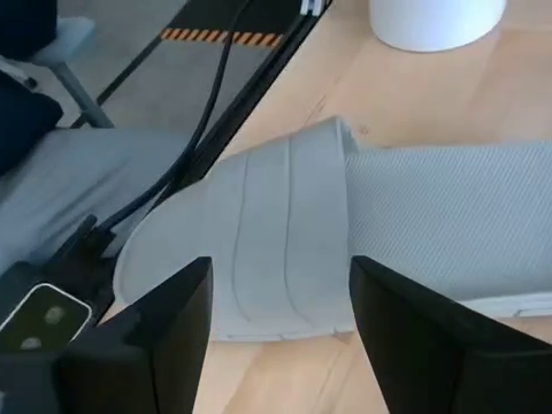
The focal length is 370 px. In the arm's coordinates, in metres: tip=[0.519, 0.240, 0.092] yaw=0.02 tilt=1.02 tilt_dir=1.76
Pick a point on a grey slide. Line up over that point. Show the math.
Grey slide: at (337, 235)
Spot straight below the gripper: (311, 324)
Offset right in the picture ≈ 0.015 m
Offset up in the picture ≈ 0.025 m
Picture right, in the arm's axes = (cos(yaw), sin(yaw)) = (cos(0.02), sin(0.02)) = (1.000, 0.020)
Picture up, in the arm's axes = (-sin(yaw), cos(yaw)) = (-0.020, 1.000)
Move = offset right · picture right + offset up · picture up = 0.015 · (1.000, 0.020) + 0.025 · (-0.020, 1.000) = (0.014, 0.025) m
Target = tip + move = (0.519, 0.240) + (0.014, 0.025) = (0.533, 0.265) m
Distance to move = √(0.014² + 0.025²) = 0.029 m
Lined up already (within 0.02 m)? 0.029 ≥ 0.02, so no
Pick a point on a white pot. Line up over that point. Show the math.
White pot: at (437, 21)
Spot straight below the gripper: (311, 324)
Offset right in the picture ≈ 0.105 m
Offset up in the picture ≈ 0.202 m
Picture right, in the arm's axes = (cos(yaw), sin(yaw)) = (cos(0.02), sin(0.02)) = (1.000, 0.020)
Picture up, in the arm's axes = (-sin(yaw), cos(yaw)) = (-0.020, 1.000)
Move = offset right · picture right + offset up · picture up = 0.105 · (1.000, 0.020) + 0.202 · (-0.020, 1.000) = (0.101, 0.204) m
Target = tip + move = (0.519, 0.240) + (0.101, 0.204) = (0.620, 0.444) m
Distance to move = √(0.101² + 0.204²) = 0.228 m
Lined up already (within 0.02 m)? 0.228 ≥ 0.02, so no
